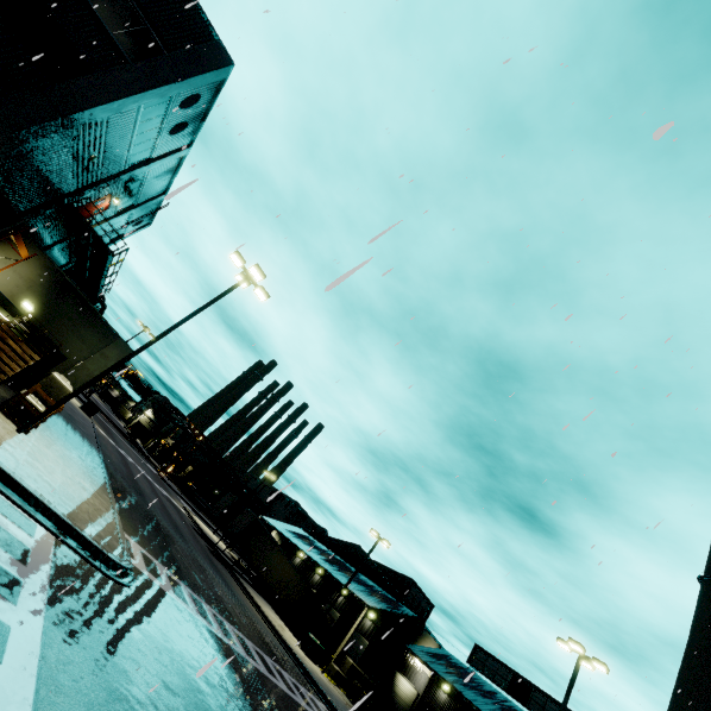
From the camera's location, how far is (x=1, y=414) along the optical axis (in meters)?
12.8

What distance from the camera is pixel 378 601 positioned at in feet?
115

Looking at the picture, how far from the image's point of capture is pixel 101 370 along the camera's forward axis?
20.5m

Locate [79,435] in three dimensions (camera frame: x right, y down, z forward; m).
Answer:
(-16.39, 4.76, 23.00)

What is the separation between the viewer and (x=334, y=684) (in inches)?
1132

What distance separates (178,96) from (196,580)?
890 inches

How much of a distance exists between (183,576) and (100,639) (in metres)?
11.4

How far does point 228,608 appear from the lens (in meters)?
19.9

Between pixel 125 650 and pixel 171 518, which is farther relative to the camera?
pixel 171 518

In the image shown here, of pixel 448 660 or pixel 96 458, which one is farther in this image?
pixel 448 660

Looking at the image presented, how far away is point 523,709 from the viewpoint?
31879 millimetres

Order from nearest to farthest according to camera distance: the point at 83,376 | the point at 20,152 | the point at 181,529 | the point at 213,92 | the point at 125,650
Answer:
the point at 125,650 < the point at 20,152 < the point at 213,92 < the point at 83,376 < the point at 181,529

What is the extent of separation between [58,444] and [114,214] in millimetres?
18648

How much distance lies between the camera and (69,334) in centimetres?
1992

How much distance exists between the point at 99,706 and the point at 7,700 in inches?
66.0

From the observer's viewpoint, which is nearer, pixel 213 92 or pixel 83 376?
pixel 213 92

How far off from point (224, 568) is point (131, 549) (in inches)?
846

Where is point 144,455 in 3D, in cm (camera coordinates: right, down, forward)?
(-3611, 1720, 6618)

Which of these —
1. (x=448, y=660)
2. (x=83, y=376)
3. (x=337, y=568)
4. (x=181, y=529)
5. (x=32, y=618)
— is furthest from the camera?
(x=337, y=568)

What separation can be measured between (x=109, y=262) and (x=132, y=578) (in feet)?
65.5

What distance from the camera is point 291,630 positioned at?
123 feet

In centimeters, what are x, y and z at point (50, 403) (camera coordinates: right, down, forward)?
(-1063, 168, 1353)

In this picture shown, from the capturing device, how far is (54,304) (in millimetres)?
19575
